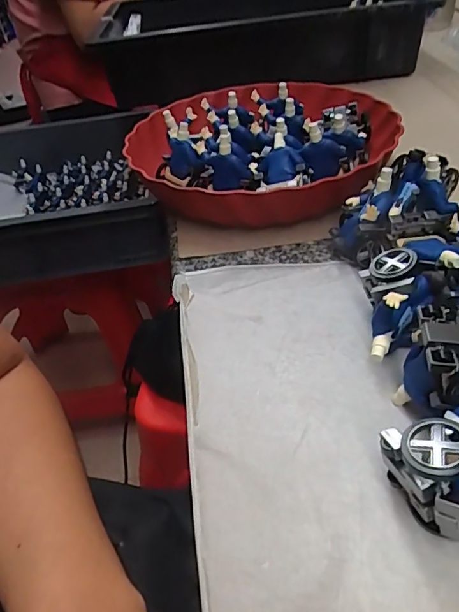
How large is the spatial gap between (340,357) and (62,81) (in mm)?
1089

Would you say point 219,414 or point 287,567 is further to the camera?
point 219,414

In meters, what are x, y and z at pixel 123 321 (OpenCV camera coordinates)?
(-0.214, 0.032, 0.985)

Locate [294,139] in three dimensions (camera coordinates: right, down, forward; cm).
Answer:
(5.4, -13.8, 40.2)

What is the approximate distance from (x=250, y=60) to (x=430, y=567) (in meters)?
0.56

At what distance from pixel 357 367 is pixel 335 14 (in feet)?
1.73

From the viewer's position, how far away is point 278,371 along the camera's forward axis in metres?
0.29

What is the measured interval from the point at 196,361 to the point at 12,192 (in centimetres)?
93.7

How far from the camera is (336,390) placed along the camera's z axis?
275 mm

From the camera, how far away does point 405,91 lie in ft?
2.18

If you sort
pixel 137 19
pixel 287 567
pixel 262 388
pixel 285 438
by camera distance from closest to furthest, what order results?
pixel 287 567 < pixel 285 438 < pixel 262 388 < pixel 137 19

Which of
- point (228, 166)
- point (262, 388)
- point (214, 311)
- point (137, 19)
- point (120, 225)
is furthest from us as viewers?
point (137, 19)

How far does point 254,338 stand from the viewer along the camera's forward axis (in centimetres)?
31.6

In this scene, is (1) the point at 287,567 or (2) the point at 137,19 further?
(2) the point at 137,19

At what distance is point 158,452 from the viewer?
579 millimetres

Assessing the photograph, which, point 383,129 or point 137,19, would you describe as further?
point 137,19

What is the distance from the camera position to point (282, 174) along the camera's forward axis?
0.38 metres

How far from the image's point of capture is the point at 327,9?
64.7 cm

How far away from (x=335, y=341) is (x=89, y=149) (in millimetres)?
890

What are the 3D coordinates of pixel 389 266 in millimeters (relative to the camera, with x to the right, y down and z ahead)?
(93, -23, 282)

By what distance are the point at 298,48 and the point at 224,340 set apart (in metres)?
0.49

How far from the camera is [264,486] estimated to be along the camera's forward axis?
23.5 cm

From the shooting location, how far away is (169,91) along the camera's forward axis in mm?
668
